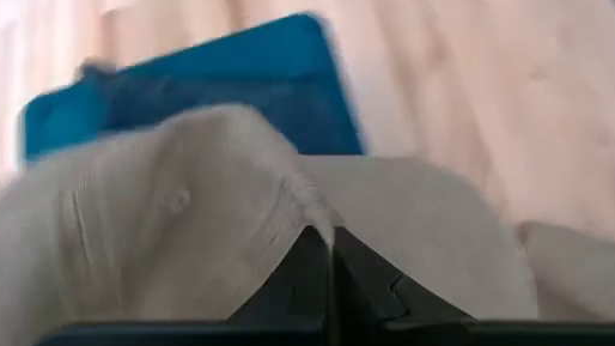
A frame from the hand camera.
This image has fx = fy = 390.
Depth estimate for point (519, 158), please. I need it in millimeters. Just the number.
304
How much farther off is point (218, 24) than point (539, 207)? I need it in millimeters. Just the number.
92
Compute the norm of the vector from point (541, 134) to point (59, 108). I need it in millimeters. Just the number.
387
